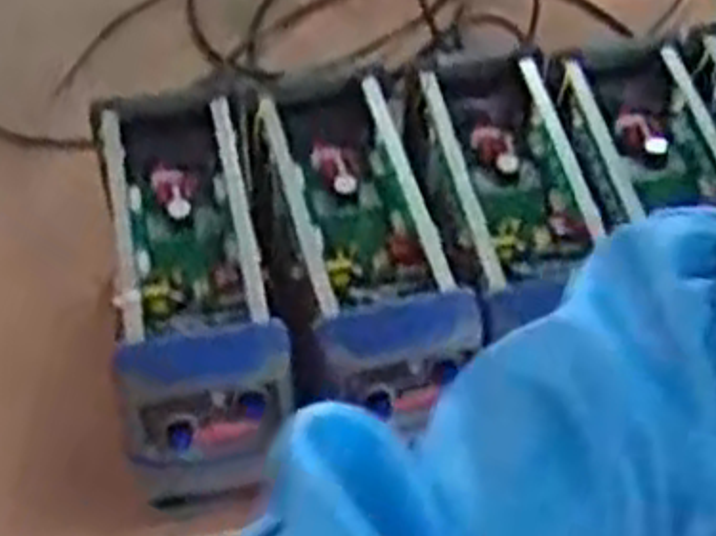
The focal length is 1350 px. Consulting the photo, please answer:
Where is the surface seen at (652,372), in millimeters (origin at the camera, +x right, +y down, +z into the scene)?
(71, 25, 326)

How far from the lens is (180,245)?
4.527ft

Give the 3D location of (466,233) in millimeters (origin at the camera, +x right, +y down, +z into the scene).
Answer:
(114, -36, 1410)

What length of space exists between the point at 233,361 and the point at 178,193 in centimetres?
23.6

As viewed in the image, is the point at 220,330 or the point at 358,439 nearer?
the point at 358,439

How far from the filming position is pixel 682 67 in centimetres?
161.5

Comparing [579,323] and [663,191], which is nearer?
[579,323]

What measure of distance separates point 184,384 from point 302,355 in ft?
0.37

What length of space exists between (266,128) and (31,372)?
36.1cm

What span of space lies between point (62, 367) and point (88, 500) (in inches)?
5.45

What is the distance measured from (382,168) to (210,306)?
25.6 centimetres

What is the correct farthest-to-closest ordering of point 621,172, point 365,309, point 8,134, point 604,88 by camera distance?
point 8,134, point 604,88, point 621,172, point 365,309

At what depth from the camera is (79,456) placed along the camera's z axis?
1357 millimetres

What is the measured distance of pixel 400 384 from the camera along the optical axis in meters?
1.27

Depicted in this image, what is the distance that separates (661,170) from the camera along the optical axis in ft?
4.66

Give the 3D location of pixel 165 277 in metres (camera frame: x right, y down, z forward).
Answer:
(-0.192, 0.009, 1.353)

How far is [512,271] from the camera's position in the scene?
1353 millimetres

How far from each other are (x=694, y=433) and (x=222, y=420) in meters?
0.96

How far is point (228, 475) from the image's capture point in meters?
1.31

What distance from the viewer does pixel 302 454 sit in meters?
0.34

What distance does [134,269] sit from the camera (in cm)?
136.8

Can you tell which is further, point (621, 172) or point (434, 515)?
point (621, 172)

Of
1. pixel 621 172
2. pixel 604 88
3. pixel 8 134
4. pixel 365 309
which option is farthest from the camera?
pixel 8 134
